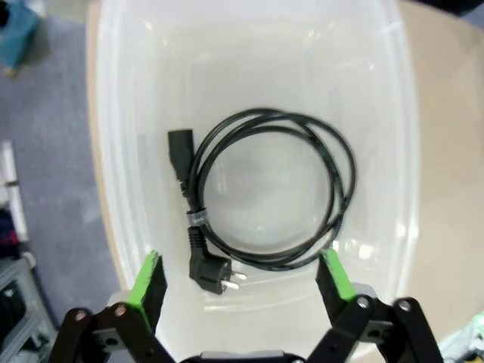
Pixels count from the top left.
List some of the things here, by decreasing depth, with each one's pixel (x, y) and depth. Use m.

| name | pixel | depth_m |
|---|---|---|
| black power cable | [192, 171] | 0.238 |
| clear plastic bin | [163, 66] | 0.235 |

